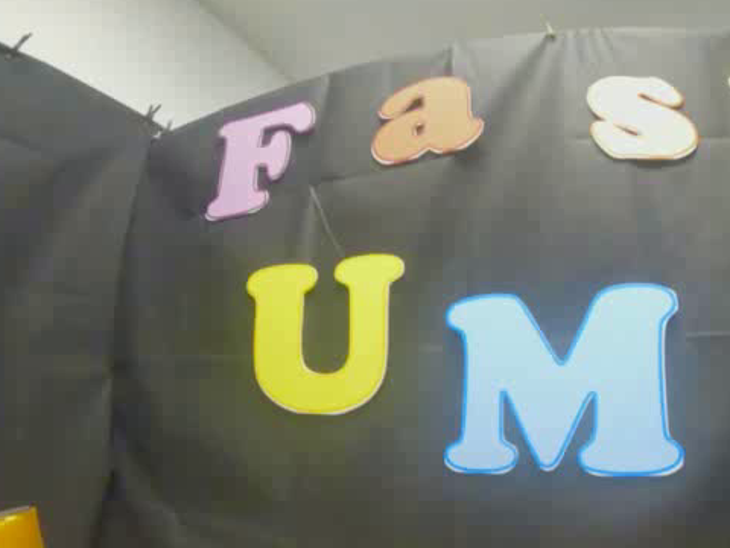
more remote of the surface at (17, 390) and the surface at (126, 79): the surface at (126, 79)
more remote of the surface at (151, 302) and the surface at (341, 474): the surface at (151, 302)
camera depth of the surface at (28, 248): 92.7 cm
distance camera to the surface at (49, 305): 95.0 cm
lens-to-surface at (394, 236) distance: 92.1 cm
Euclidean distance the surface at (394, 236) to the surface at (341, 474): 50.2 cm
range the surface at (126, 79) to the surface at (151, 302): 102.7 cm
